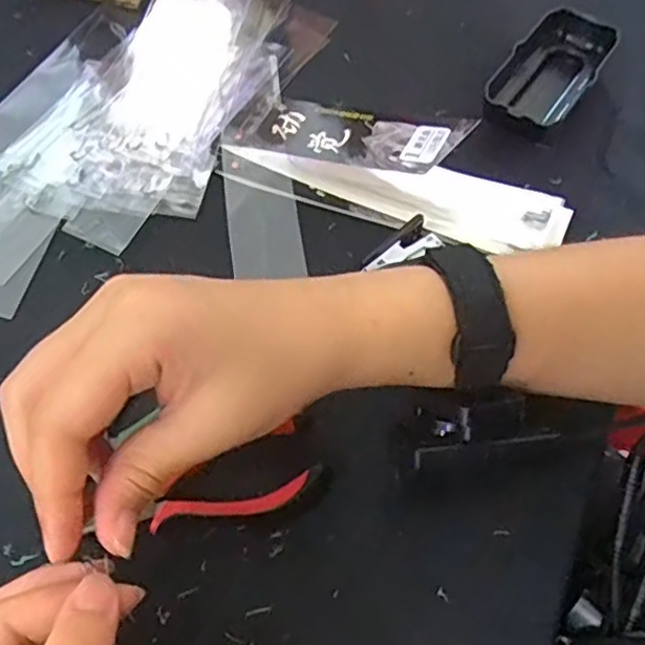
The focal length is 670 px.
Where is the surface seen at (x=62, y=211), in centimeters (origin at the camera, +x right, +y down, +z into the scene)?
(-15.0, -6.4, 38.9)

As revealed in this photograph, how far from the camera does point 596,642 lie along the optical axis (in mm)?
332

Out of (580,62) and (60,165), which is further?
(580,62)

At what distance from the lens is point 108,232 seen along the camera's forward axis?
37.9 cm

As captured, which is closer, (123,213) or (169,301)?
(169,301)

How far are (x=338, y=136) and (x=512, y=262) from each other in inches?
5.79

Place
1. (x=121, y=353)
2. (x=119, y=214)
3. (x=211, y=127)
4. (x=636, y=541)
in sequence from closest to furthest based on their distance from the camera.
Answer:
(x=121, y=353), (x=636, y=541), (x=119, y=214), (x=211, y=127)

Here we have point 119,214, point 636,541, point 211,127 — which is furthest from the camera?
point 211,127

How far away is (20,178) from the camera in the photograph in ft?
1.31

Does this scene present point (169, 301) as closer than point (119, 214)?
Yes

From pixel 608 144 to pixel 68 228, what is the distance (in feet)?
1.10

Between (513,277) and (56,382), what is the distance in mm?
189

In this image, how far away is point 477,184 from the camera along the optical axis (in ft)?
1.32

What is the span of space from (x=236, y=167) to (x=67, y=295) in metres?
0.13

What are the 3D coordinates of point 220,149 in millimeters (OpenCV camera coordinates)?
(-63, -107, 418)

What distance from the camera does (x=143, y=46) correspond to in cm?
65.8

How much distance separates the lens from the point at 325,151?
1.268ft

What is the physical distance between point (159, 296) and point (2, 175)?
23.6cm

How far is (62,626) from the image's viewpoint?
20.6cm

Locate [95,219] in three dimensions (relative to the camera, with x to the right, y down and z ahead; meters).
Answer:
(-0.129, -0.059, 0.384)

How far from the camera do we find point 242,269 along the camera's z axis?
1.213 feet

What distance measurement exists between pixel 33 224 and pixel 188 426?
210 millimetres

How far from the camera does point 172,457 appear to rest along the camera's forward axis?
0.776 ft
